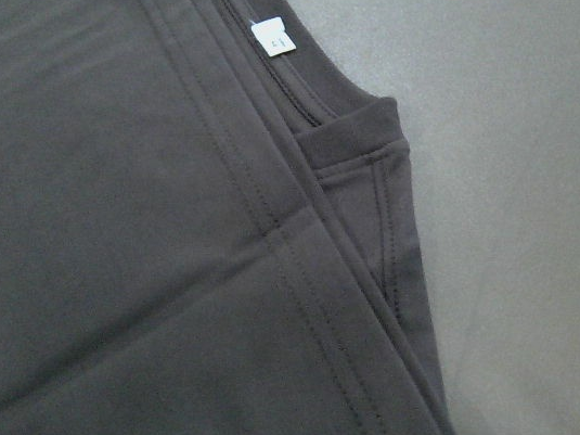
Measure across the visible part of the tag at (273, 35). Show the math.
Actual size ≈ 1.2 cm
Edges: (261, 43), (285, 30)
Apparent size = sqrt((285 - 261)^2 + (43 - 30)^2) = 27 px
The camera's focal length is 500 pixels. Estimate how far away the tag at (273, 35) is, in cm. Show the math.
Depth = focal length * actual size / apparent size = 500 * 1.2 / 27 = 22.2 cm
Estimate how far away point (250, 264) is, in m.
0.177
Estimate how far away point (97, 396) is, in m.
0.167
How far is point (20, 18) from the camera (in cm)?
22.9
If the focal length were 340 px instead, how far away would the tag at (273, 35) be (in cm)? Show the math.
Depth = focal length * actual size / apparent size = 340 * 1.2 / 27 = 15.1 cm
